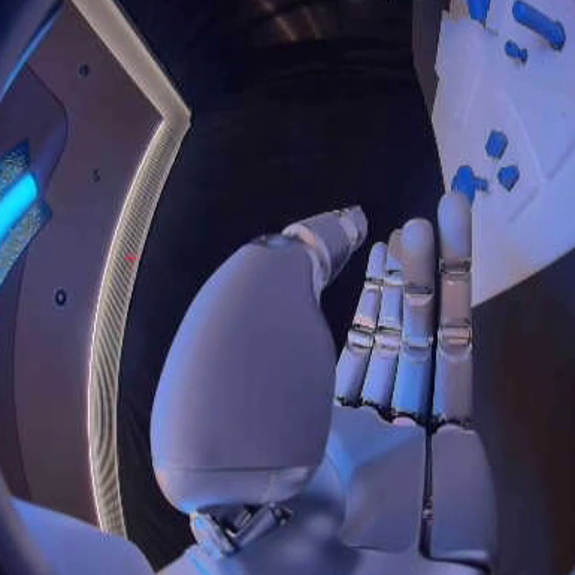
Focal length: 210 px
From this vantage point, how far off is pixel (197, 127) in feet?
The depth is 5.0 ft.

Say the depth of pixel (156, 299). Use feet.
The camera is 4.1 ft from pixel (156, 299).

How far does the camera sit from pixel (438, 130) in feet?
Somewhere near 1.0 ft.

